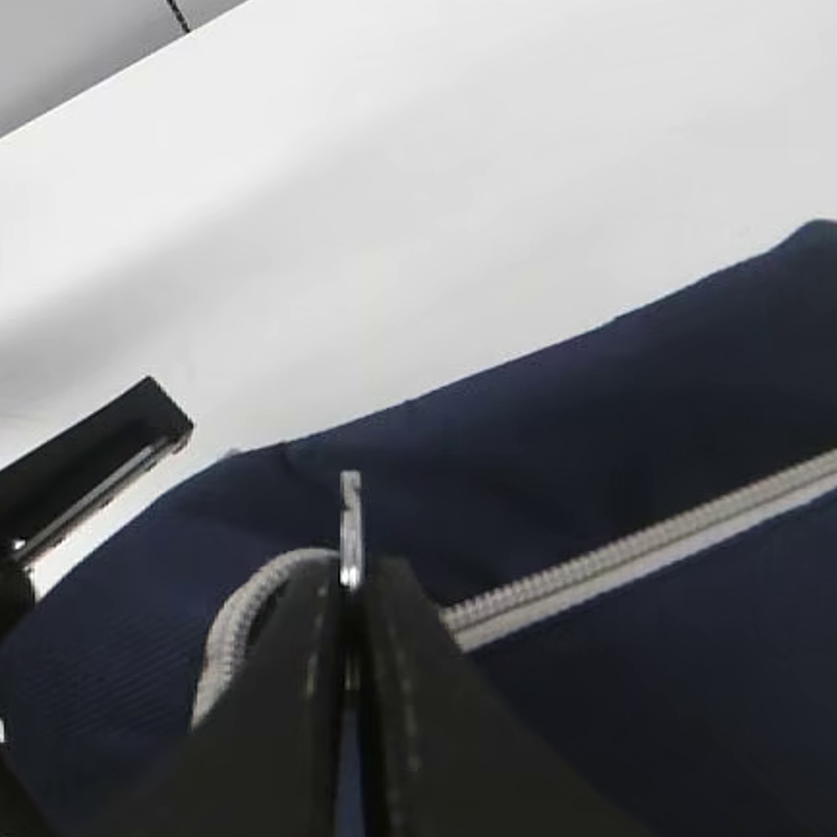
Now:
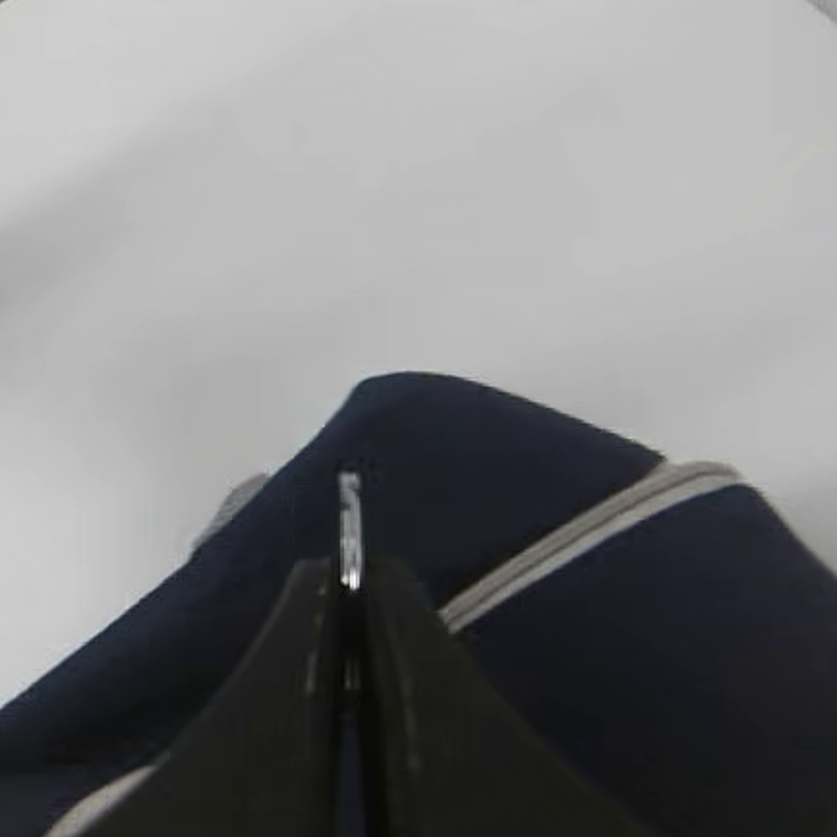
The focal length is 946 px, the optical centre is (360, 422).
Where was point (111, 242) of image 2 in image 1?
[267, 271]
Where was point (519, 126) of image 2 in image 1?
[675, 157]
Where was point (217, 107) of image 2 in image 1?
[367, 145]
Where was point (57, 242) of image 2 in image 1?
[214, 271]
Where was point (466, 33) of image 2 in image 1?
[616, 72]
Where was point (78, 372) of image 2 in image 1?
[239, 391]
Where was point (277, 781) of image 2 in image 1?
on the gripper
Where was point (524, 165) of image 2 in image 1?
[683, 193]
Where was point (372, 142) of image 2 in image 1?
[524, 174]
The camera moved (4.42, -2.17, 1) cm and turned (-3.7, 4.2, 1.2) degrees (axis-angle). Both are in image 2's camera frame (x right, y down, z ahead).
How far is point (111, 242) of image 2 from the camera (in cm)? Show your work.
Same point in image 1: (267, 271)
Lens distortion: small
Corrected for the turn = (267, 271) rotated by (3.7, -4.2, -1.2) degrees = (191, 208)
Parallax in x = 191 - 111 = 80 px
Pixels from centre = 191 - 360 = -169 px
Depth = (focal length * move right - pixels from centre * move ahead) / parallax = (946 * 4.42 - (-169) * 1) / 80 = (4181.32 - (-169)) / 80 = 4350.32 / 80 = 54.4 cm
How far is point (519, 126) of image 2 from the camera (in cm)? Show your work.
Same point in image 1: (675, 157)
Lens distortion: small
Corrected for the turn = (675, 157) rotated by (3.7, -4.2, -1.2) degrees = (599, 90)
Parallax in x = 599 - 519 = 80 px
Pixels from centre = 599 - 360 = 239 px
Depth = (focal length * move right - pixels from centre * move ahead) / parallax = (946 * 4.42 - 239 * 1) / 80 = (4181.32 - 239) / 80 = 3942.32 / 80 = 49.3 cm
